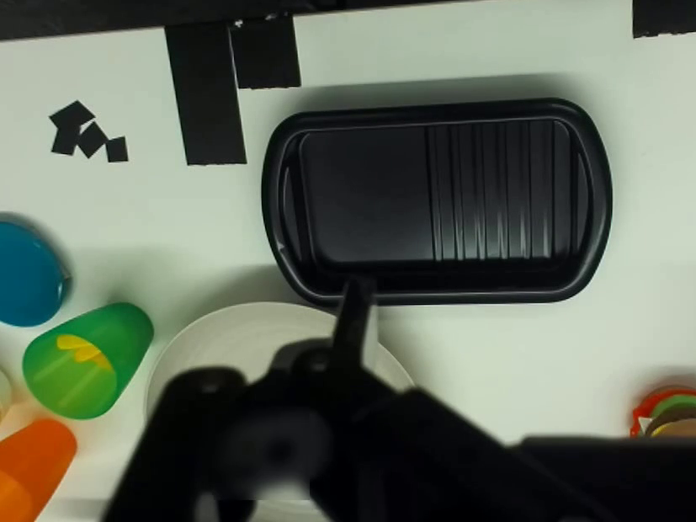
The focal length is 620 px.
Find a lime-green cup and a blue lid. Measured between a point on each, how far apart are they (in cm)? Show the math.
Lime-green cup: pixel (82, 359), depth ≈ 47.1 cm
Blue lid: pixel (11, 272), depth ≈ 53.4 cm
Gap across the image ≈ 11.4 cm
Depth gap = 53.4 - 47.1 = 6.3 cm
Total distance = √(gap across the image² + depth gap²) = √(11.4² + 6.3²) = 13.0 cm
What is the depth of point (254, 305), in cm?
48.6
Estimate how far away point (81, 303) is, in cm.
54.3
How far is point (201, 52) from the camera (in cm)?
46.5
